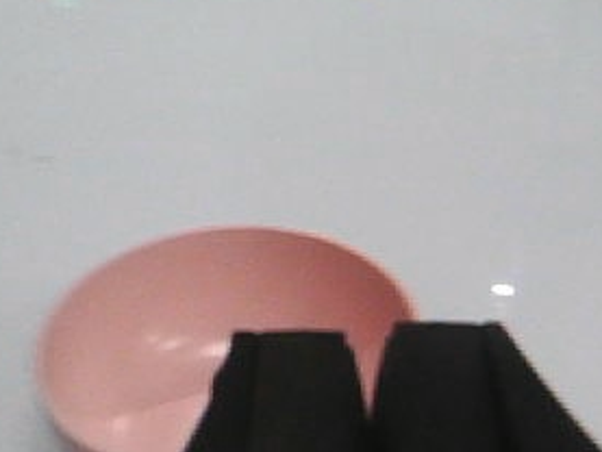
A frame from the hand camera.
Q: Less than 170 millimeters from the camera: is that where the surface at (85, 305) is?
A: no
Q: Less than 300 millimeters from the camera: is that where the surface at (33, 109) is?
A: no
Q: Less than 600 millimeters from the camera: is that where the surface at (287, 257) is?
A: yes
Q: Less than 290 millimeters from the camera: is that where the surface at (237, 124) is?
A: no
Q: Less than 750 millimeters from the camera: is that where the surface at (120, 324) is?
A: yes
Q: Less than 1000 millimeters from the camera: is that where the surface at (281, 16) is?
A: yes
